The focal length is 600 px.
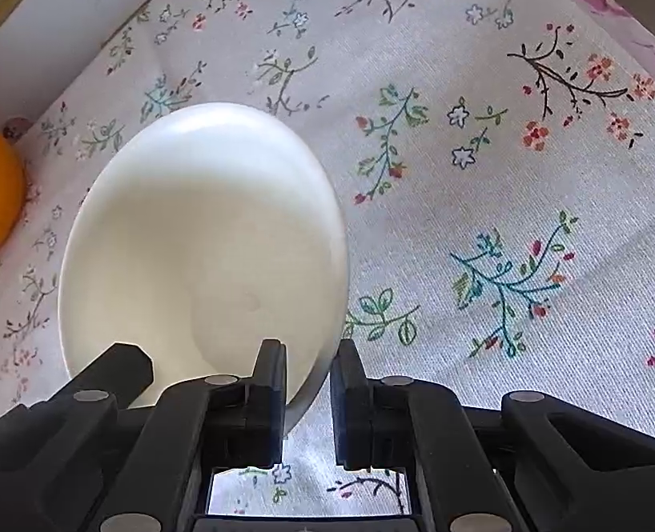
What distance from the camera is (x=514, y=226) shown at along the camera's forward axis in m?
0.203

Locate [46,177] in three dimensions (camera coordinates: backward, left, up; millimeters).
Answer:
(-362, 187, 56)

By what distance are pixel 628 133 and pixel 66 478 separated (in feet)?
0.636

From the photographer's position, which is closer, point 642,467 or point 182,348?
point 642,467

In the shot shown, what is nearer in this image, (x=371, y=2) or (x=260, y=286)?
(x=260, y=286)

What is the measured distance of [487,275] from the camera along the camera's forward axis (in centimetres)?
20.4

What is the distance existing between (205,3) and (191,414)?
0.301 metres

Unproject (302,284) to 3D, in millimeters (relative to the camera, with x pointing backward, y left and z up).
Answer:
(-163, 7, -5)

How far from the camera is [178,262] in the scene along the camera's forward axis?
0.183m

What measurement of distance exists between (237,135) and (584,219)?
118 millimetres

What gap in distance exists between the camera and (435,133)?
228 millimetres

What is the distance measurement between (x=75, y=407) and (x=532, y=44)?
7.91 inches

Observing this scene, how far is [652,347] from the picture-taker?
169 mm

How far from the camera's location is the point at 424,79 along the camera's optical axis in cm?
23.6

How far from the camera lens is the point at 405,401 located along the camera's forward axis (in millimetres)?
98

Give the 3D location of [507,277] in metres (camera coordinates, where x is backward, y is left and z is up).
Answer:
(-0.200, -0.062, -0.005)

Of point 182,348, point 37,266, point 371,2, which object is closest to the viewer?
point 182,348

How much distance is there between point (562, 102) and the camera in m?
0.200

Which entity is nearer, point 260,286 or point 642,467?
point 642,467

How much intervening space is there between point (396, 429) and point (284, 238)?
3.22 inches

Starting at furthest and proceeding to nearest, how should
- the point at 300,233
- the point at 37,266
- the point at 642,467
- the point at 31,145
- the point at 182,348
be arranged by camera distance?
the point at 31,145
the point at 37,266
the point at 182,348
the point at 300,233
the point at 642,467

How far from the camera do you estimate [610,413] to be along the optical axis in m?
0.171

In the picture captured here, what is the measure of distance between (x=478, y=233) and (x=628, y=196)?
0.182ft
